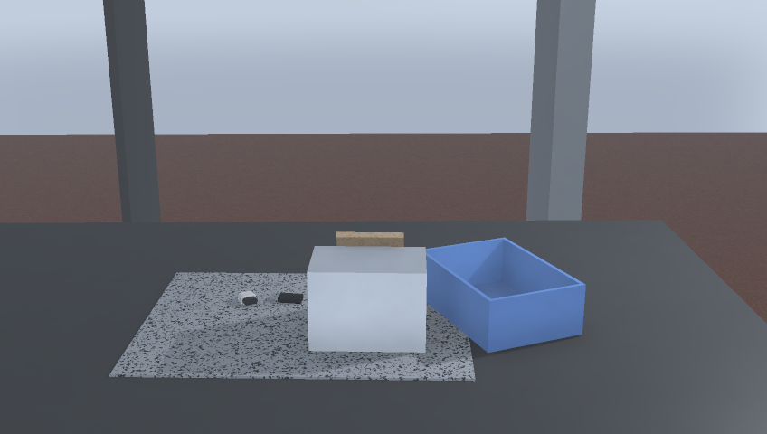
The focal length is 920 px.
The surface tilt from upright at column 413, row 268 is 90 deg.
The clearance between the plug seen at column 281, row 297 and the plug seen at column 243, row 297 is 1.6 centimeters.
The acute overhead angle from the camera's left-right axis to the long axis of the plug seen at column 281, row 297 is 9 deg.
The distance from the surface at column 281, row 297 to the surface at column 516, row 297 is 28.3 centimeters.
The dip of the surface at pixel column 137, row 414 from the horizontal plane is 0 deg.
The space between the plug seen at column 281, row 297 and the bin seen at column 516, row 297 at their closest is 13.5 centimeters.
